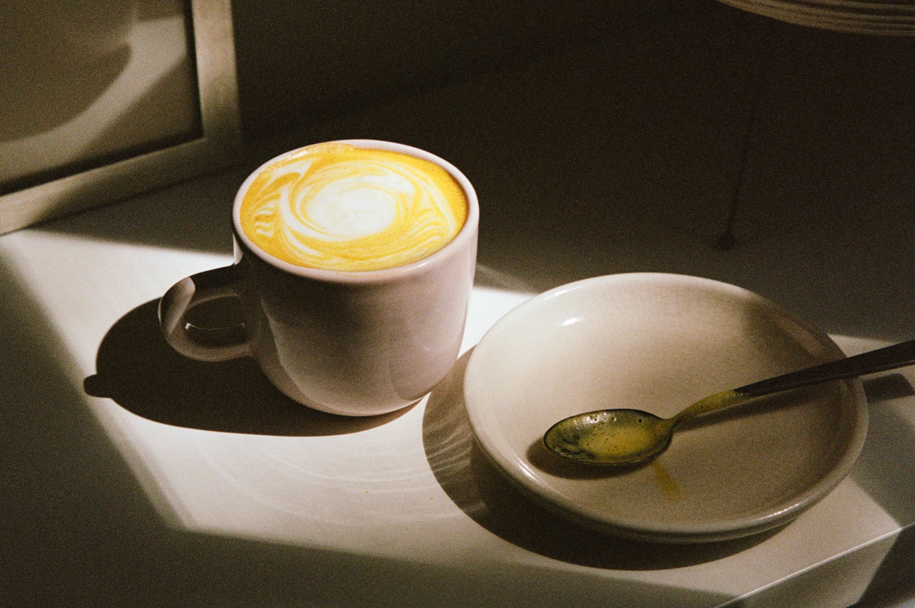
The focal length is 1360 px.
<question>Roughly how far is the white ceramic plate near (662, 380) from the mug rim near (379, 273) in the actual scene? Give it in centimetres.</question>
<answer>13.0 centimetres.</answer>
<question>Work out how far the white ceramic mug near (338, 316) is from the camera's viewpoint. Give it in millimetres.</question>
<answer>456 millimetres.</answer>
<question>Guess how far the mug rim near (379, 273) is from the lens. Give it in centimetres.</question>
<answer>45.2 centimetres.</answer>
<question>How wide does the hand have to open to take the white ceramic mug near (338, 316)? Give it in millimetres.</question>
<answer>106 millimetres.</answer>
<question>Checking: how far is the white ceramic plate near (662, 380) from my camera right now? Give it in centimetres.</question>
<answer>51.9 centimetres.</answer>
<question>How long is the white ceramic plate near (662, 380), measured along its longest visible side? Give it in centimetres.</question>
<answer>14.8 centimetres.</answer>
